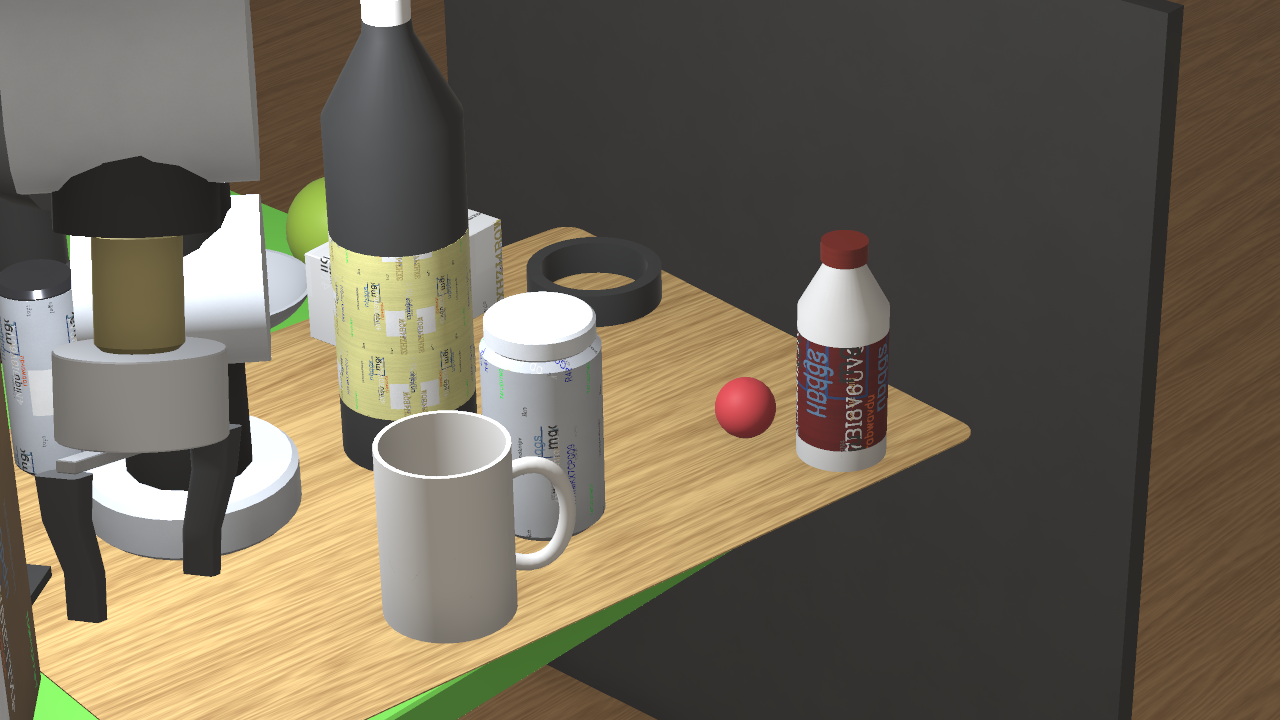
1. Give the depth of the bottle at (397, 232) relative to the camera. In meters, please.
~1.86 m
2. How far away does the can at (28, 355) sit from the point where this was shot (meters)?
~1.90 m
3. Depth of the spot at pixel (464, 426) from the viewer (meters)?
~1.79 m
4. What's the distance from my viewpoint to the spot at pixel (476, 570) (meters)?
~1.75 m
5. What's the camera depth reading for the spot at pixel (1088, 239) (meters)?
~2.22 m
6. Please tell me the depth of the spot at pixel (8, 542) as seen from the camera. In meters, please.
~1.65 m
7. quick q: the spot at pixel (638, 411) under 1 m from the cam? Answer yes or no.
no
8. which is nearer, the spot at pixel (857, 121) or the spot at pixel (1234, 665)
the spot at pixel (857, 121)
